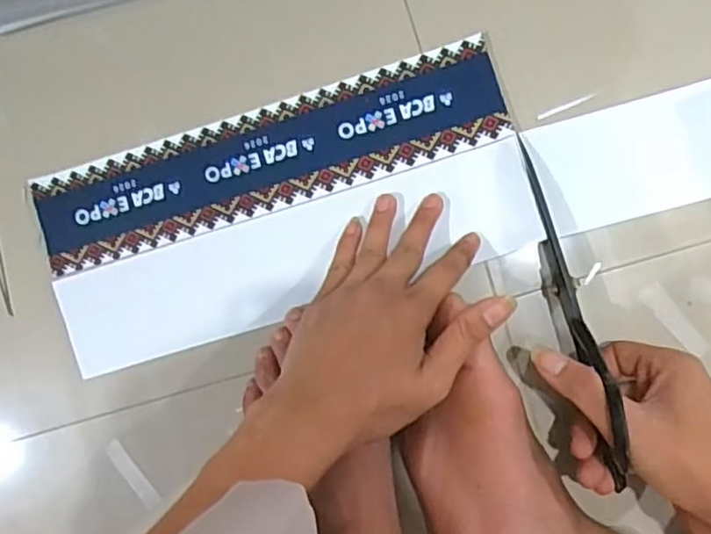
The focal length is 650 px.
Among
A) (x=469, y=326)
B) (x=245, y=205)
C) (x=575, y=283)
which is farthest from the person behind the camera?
(x=245, y=205)

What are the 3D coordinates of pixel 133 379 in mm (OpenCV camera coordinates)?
(-155, 79, 454)

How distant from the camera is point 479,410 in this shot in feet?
1.220

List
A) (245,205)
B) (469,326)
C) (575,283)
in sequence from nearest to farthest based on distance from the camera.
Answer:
(469,326) < (575,283) < (245,205)

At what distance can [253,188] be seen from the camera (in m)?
0.454

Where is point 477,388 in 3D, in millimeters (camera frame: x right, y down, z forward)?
(70, 70, 373)

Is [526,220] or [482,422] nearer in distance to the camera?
[482,422]

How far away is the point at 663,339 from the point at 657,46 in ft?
0.640

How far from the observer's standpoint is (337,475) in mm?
382

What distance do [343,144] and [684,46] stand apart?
236 mm

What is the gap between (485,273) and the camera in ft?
1.433

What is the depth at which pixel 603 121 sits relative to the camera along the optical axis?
0.425m

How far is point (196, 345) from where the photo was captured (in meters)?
0.452

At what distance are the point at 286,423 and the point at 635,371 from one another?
211 mm

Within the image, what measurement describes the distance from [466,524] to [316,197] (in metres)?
0.230

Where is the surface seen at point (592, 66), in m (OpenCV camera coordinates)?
(0.161, -0.136, 0.439)

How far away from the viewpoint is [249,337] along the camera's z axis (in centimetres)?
47.0

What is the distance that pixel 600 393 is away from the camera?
1.155 feet

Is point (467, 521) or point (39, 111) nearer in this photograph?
point (467, 521)

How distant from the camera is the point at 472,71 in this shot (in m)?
0.440

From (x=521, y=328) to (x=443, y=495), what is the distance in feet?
0.390

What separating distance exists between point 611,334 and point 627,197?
9.0cm

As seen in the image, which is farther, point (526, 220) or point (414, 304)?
point (526, 220)
